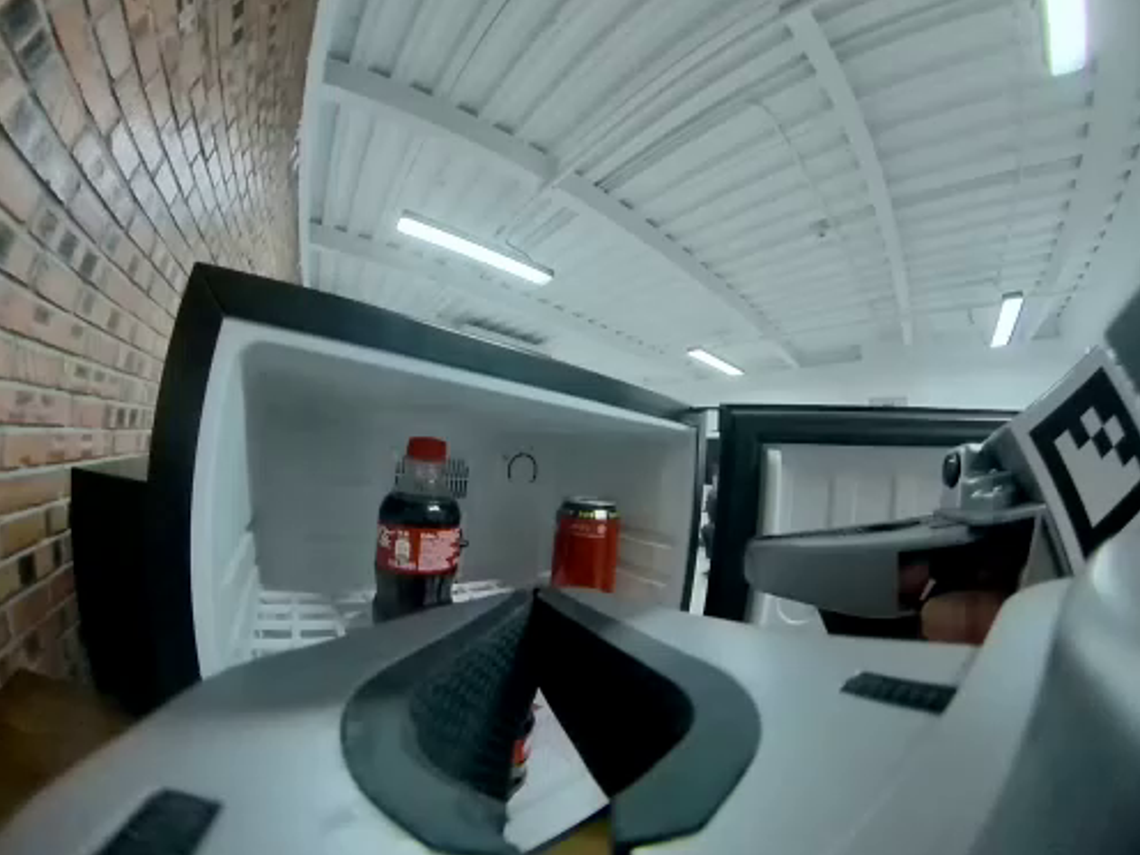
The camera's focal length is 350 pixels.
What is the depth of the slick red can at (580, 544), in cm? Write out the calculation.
Physical span ≈ 6.1 cm
Edge pixels: (555, 542), (617, 548)
Apparent span = √((617 − 555)² + (548 − 542)²) = 62 px
Distance from the camera = focal length × physical span ÷ apparent span = 350 × 6.1 ÷ 62 = 34.4 cm
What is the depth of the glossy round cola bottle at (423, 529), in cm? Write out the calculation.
Physical span ≈ 5.7 cm
Edge pixels: (378, 527), (461, 531)
Apparent span = √((461 − 378)² + (531 − 527)²) = 83 px
Distance from the camera = focal length × physical span ÷ apparent span = 350 × 5.7 ÷ 83 = 24.0 cm
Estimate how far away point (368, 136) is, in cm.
156.4
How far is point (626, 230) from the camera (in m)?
2.048
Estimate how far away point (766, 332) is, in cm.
326.2
